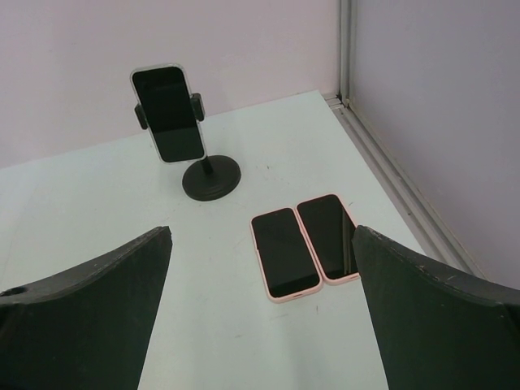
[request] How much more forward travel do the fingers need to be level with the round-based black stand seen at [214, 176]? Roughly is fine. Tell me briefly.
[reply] Around 12 inches forward.
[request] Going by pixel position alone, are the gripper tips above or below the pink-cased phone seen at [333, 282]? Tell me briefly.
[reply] The gripper tips appear above the pink-cased phone seen at [333, 282] in the picture.
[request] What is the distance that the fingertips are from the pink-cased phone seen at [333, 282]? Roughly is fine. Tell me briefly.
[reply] 12 inches in a straight line.
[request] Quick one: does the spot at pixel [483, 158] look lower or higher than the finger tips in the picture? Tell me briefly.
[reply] In the picture, the spot at pixel [483, 158] appears higher than the finger tips.
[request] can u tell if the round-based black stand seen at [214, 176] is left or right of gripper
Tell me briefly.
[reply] I'm going with left.
